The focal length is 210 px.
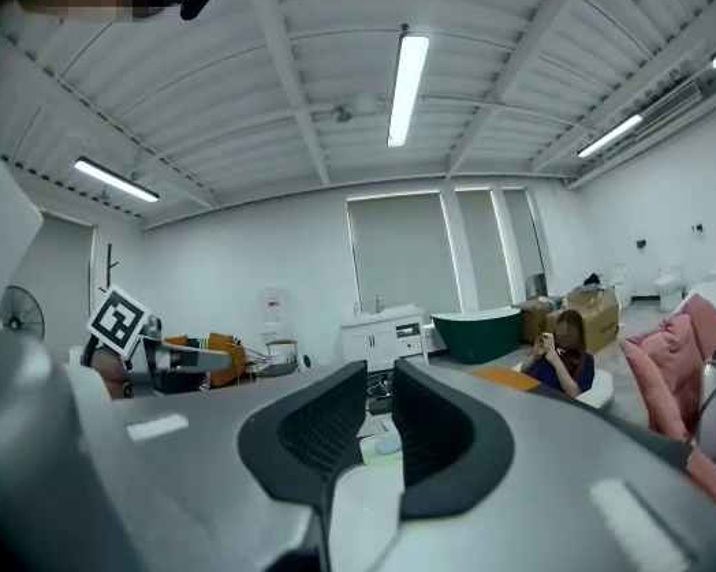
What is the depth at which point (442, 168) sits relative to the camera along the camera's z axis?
100.65 inches

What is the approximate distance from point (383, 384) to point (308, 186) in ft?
8.616

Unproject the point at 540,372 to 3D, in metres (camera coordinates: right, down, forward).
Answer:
(1.144, 0.596, 1.003)

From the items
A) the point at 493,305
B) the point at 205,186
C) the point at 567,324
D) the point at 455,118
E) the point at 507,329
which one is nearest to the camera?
the point at 567,324

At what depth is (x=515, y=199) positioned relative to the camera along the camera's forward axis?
2820mm

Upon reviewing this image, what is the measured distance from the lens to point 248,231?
2.899 meters

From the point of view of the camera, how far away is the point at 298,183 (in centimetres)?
265.7

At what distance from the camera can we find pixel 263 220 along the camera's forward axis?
9.499 ft

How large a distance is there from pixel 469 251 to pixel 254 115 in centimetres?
312.6

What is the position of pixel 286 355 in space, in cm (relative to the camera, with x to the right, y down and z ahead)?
(-89.5, 87.4, 251.2)

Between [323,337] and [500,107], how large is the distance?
11.090 feet

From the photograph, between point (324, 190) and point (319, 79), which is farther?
point (324, 190)

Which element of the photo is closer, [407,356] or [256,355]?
[407,356]

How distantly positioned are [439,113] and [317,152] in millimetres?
1403

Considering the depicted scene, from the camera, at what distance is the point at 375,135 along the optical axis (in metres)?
1.979

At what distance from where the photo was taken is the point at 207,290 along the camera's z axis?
2912 millimetres

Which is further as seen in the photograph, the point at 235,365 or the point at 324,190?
the point at 324,190

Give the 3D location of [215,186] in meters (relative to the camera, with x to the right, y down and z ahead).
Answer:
(-2.077, -1.350, 2.462)

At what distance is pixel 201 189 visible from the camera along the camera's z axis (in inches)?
94.70

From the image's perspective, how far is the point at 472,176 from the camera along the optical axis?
110.18 inches

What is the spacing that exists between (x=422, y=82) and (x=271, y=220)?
8.561 ft

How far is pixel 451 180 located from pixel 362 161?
1.468 meters

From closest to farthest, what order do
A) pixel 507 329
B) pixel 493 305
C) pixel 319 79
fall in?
pixel 319 79
pixel 507 329
pixel 493 305
